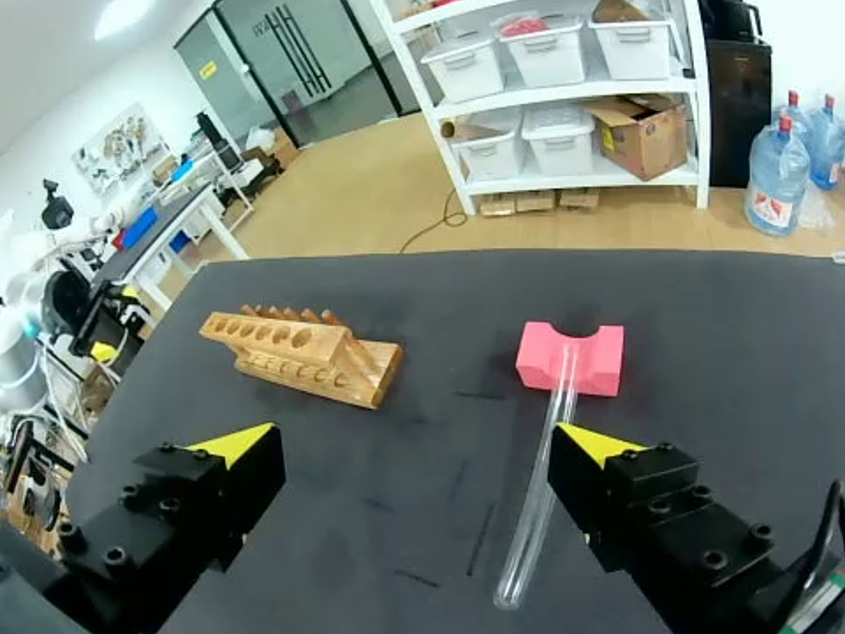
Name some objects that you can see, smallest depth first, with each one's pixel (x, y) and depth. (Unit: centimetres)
- pink foam block: [539, 356]; 27.0 cm
- wooden test tube rack: [305, 351]; 30.0 cm
- white plastic storage bin: [632, 50]; 91.0 cm
- white plastic storage bin: [553, 55]; 105.7 cm
- white metal shelf: [597, 83]; 108.1 cm
- cardboard box: [645, 136]; 112.6 cm
- white plastic storage bin: [467, 67]; 122.7 cm
- white plastic storage bin: [558, 138]; 132.4 cm
- white metal shelf: [606, 173]; 137.2 cm
- white plastic storage bin: [502, 155]; 151.9 cm
- cardboard box: [569, 198]; 154.4 cm
- cardboard box: [530, 201]; 165.2 cm
- cardboard box: [284, 150]; 369.4 cm

